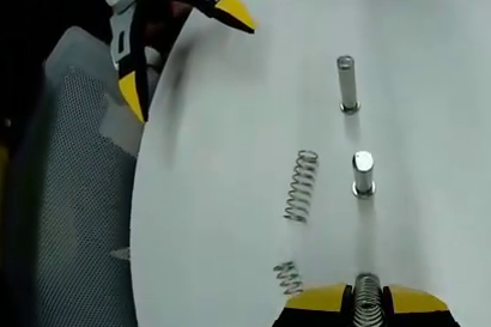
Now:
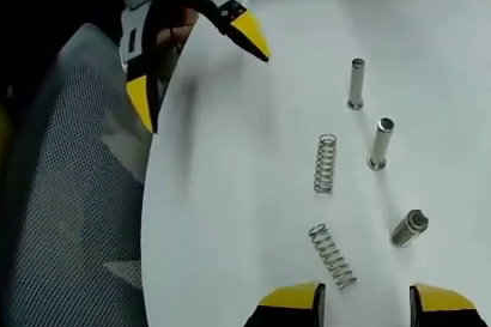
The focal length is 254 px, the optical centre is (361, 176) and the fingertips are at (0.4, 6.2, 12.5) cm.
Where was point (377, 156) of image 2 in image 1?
[363, 184]
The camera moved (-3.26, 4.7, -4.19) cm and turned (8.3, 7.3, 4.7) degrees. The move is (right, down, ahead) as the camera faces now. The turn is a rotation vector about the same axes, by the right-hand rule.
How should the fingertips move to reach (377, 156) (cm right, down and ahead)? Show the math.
In image 1: (363, 184)
Lens distortion: small
With the camera's turn undone = (363, 184) rotated by (-8.3, -7.3, -4.7) degrees = (332, 223)
Parallax in y = 223 − 156 = 67 px
Pixels from centre = 223 − 176 = 47 px
Depth = (focal length × move down − pixels from centre × move ahead) / parallax = (254 × 4.7 − 47 × (-4.19)) / 67 = (1193.8 − (-196.93)) / 67 = 1390.73 / 67 = 20.8 cm
Right of the camera = (x − centre x) × depth / focal length = (377 − 361) × 20.8 / 254 = 1.3 cm
Down from the camera = (y − centre y) × depth / focal length = (156 − 176) × 20.8 / 254 = -1.6 cm
From the fingertips = (right, down, depth) − fingertips = (1.3, -1.6, 20.8) − (0.4, 6.2, 12.5) = (0.9, -7.8, 8.3) cm
Would the fingertips close on that exact spot? no
